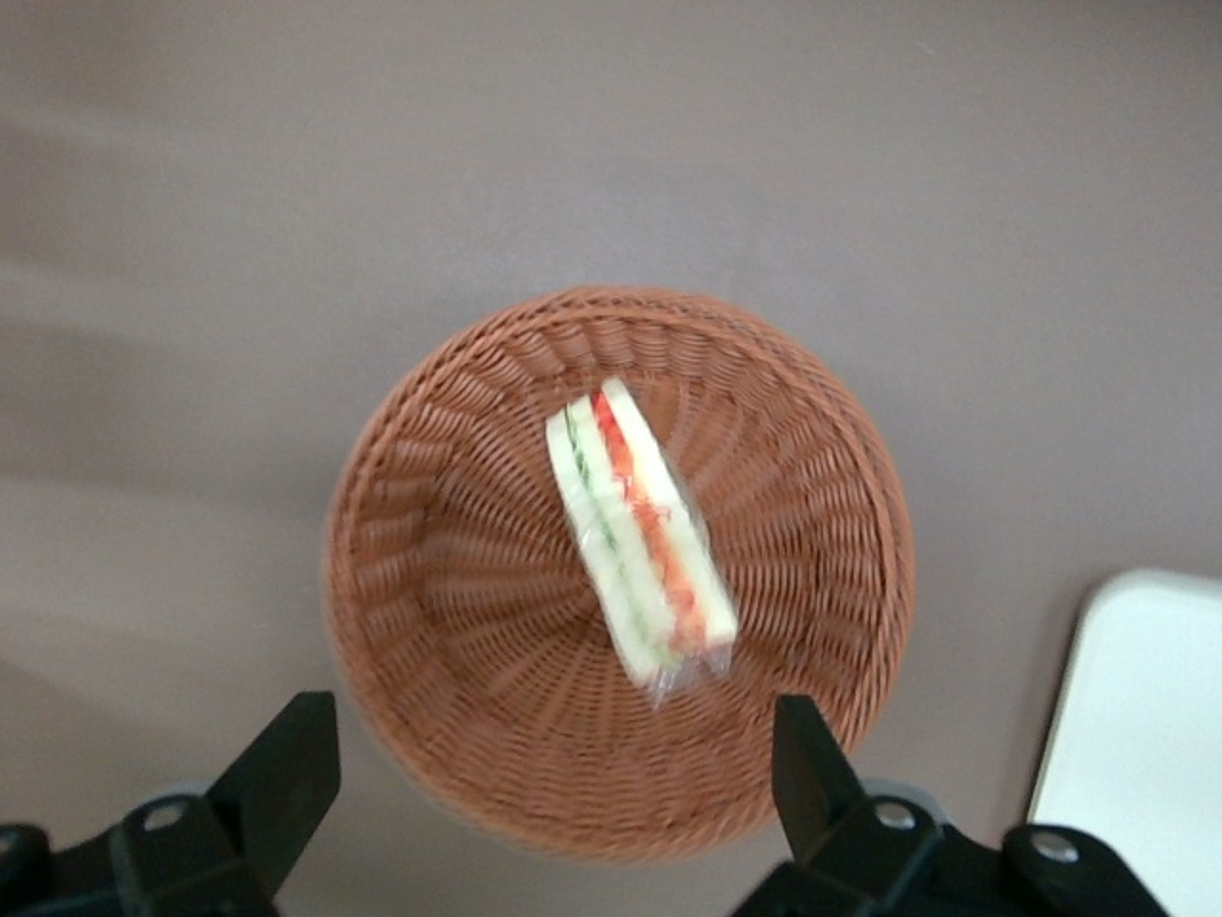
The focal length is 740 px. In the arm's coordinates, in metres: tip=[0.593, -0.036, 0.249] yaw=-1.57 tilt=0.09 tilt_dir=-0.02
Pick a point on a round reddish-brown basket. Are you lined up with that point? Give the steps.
Round reddish-brown basket: pixel (442, 575)
Spot straight below the gripper: (586, 556)
Error right in the picture ≈ -0.084 m
Error up in the picture ≈ -0.025 m
Picture right, in the arm's axes = (cos(yaw), sin(yaw)) = (cos(-1.57), sin(-1.57)) = (0.001, -1.000)
Picture up, in the arm's axes = (-sin(yaw), cos(yaw)) = (1.000, 0.001)
Move = error right × picture right + error up × picture up = -0.084 × (0.001, -1.000) + (-0.025) × (1.000, 0.001) = (-0.025, 0.084) m
New position = tip + move = (0.593, -0.036) + (-0.025, 0.084) = (0.568, 0.048) m
Distance to move = √((-0.025)² + 0.084²) = 0.088 m
Lined up (within 0.02 m)? 0.088 ≥ 0.02, so no
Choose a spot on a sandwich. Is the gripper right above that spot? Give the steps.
Sandwich: pixel (640, 545)
Spot straight below the gripper: (586, 556)
Error right in the picture ≈ 0.023 m
Error up in the picture ≈ 0.007 m
Picture right, in the arm's axes = (cos(yaw), sin(yaw)) = (cos(-1.57), sin(-1.57)) = (0.001, -1.000)
Picture up, in the arm's axes = (-sin(yaw), cos(yaw)) = (1.000, 0.001)
Move = error right × picture right + error up × picture up = 0.023 × (0.001, -1.000) + 0.007 × (1.000, 0.001) = (0.007, -0.023) m
New position = tip + move = (0.593, -0.036) + (0.007, -0.023) = (0.600, -0.059) m
Distance to move = √(0.007² + (-0.023)²) = 0.024 m
Lined up (within 0.02 m)? 0.024 ≥ 0.02, so no
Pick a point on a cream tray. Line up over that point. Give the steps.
Cream tray: pixel (1146, 747)
Spot straight below the gripper: (586, 556)
Error right in the picture ≈ 0.322 m
Error up in the picture ≈ -0.135 m
Picture right, in the arm's axes = (cos(yaw), sin(yaw)) = (cos(-1.57), sin(-1.57)) = (0.001, -1.000)
Picture up, in the arm's axes = (-sin(yaw), cos(yaw)) = (1.000, 0.001)
Move = error right × picture right + error up × picture up = 0.322 × (0.001, -1.000) + (-0.135) × (1.000, 0.001) = (-0.135, -0.322) m
New position = tip + move = (0.593, -0.036) + (-0.135, -0.322) = (0.458, -0.358) m
Distance to move = √((-0.135)² + (-0.322)²) = 0.349 m
Lined up before the move (within 0.02 m)? 0.349 ≥ 0.02, so no
